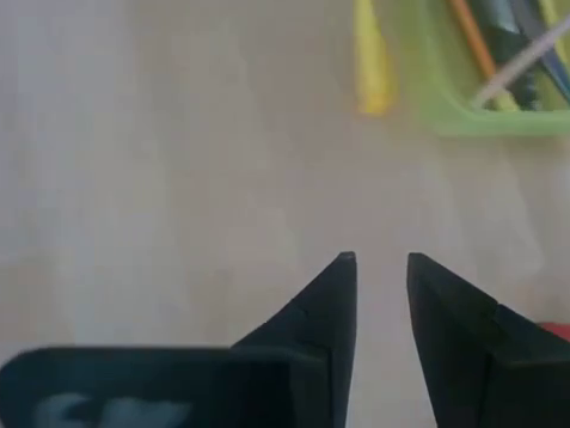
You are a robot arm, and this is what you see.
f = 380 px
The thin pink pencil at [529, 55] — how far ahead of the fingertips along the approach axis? About 166 millimeters, forward only.
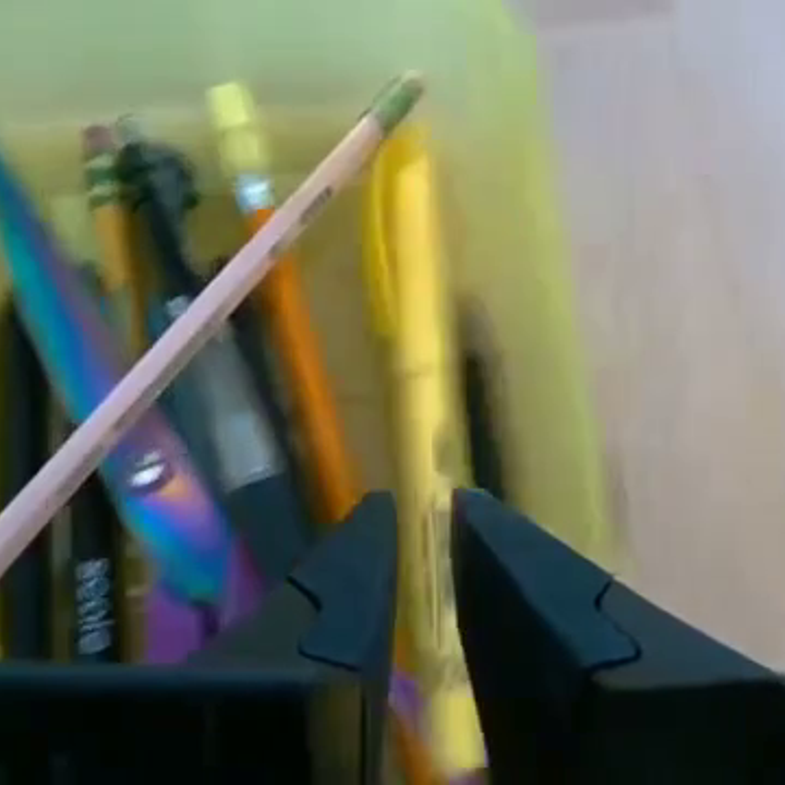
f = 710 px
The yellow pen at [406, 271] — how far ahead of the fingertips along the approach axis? About 70 millimeters, forward only.
